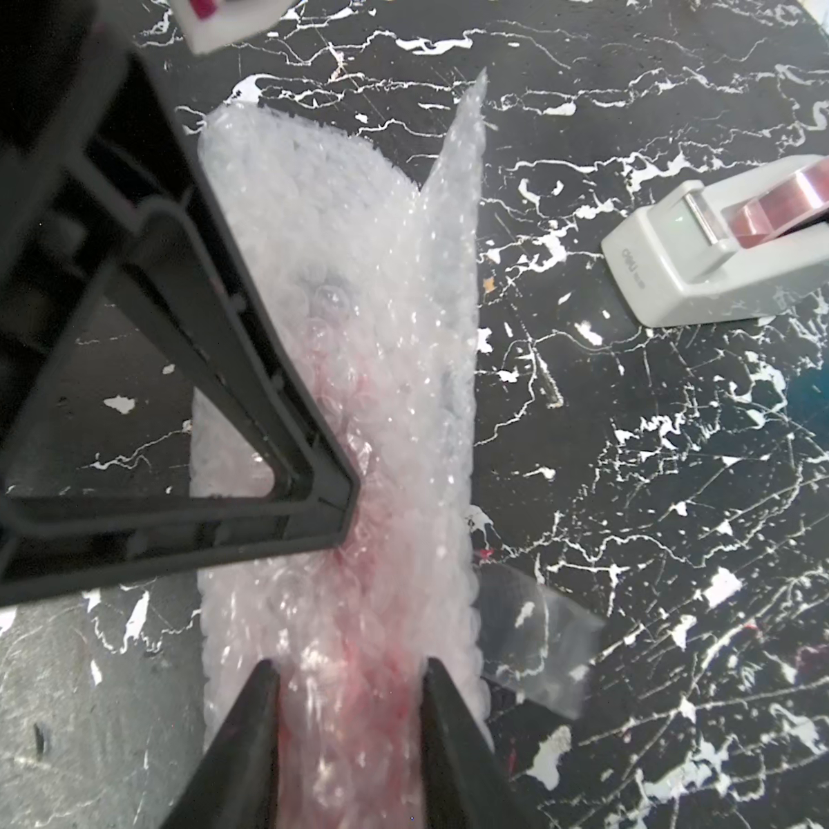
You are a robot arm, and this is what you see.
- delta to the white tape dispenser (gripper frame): 0.180 meters to the right, 0.060 meters up and 0.166 meters forward.
